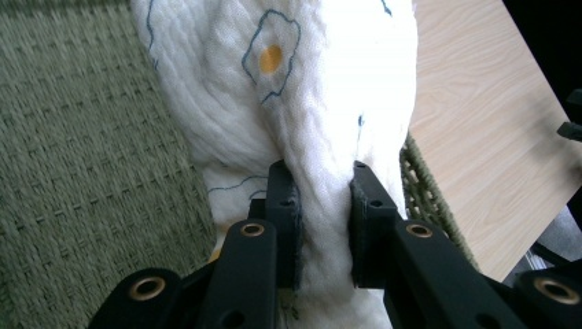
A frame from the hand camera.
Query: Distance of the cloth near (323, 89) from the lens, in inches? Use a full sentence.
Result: From where the picture was taken, the cloth near (323, 89) is about 3.4 inches away.
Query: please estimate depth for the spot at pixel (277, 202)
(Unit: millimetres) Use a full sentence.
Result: Seen from the camera, the spot at pixel (277, 202) lies at a depth of 80 millimetres.
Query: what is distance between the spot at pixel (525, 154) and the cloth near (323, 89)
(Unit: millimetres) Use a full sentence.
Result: Measured in 3D, the distance from the spot at pixel (525, 154) to the cloth near (323, 89) is 530 millimetres.
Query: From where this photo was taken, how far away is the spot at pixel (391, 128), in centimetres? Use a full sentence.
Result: From where the picture was taken, the spot at pixel (391, 128) is about 11.9 centimetres away.
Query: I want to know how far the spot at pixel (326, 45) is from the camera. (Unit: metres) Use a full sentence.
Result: The range from the camera to the spot at pixel (326, 45) is 0.085 metres.
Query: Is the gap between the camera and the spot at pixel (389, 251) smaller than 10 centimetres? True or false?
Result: true
